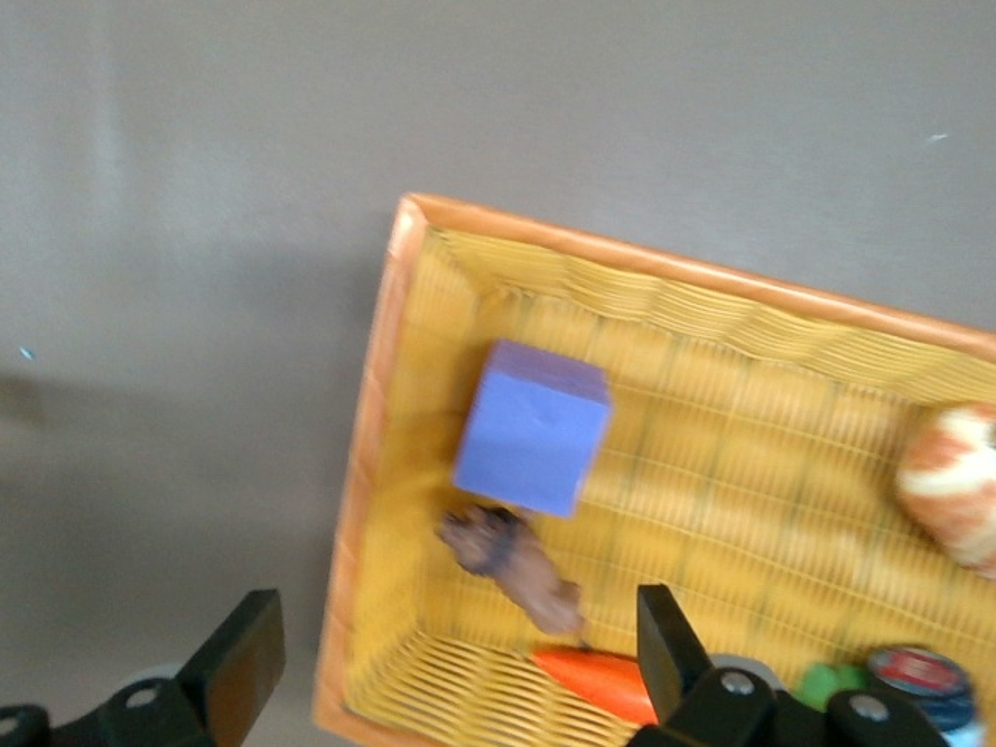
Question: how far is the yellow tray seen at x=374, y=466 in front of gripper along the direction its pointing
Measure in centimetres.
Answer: The yellow tray seen at x=374, y=466 is 12.7 centimetres ahead.

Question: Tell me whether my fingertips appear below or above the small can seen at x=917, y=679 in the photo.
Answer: In the photo, the fingertips are above the small can seen at x=917, y=679.

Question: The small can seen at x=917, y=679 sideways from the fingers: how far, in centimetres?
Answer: 22.9 centimetres right to line up with the small can seen at x=917, y=679.

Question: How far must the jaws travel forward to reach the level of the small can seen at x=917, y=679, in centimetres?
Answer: Roughly 13.4 centimetres.

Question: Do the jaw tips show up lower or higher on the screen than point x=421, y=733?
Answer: The jaw tips are higher in the frame.

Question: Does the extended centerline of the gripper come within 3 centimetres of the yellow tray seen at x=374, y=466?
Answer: No

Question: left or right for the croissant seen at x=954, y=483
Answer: Pretty sure it's right.

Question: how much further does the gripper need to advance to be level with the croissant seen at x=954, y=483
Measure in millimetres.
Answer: 116 millimetres or so.

